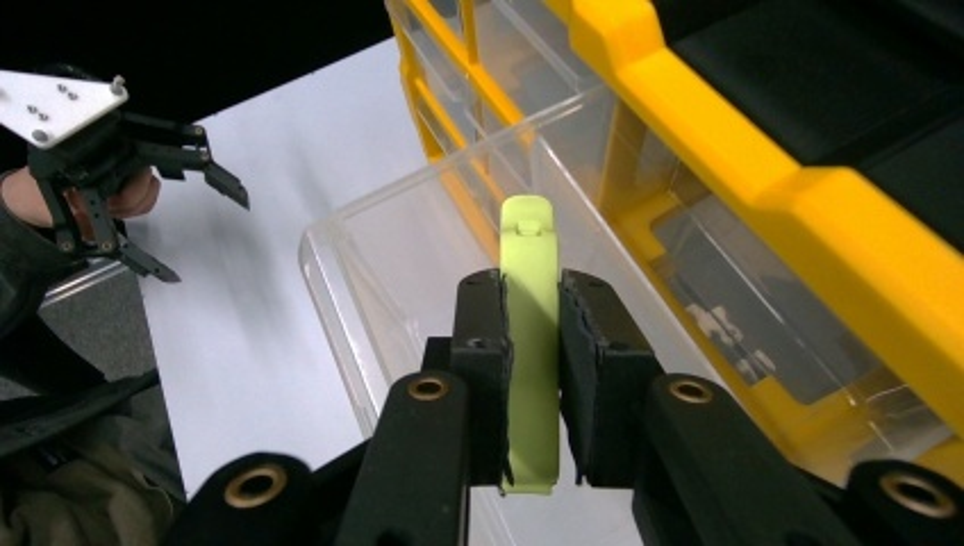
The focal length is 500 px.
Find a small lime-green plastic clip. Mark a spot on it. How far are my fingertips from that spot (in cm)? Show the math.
Where the fingertips would meet: at (520, 311), depth ≈ 11.2 cm
Small lime-green plastic clip: at (526, 240), depth ≈ 10.2 cm
Ahead = object depth - fingertip depth = 10.2 - 11.2 = -1.0 cm
Right of the fingertips ≈ 0.0 cm
Down from the fingertips ≈ -1.5 cm
Distance = √(ahead² + right² + down²) = √((-1.0)² + 0.0² + (-1.5)²) = 1.8 cm
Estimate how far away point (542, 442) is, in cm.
8.9
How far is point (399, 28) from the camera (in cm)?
37.8
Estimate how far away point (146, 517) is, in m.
0.470
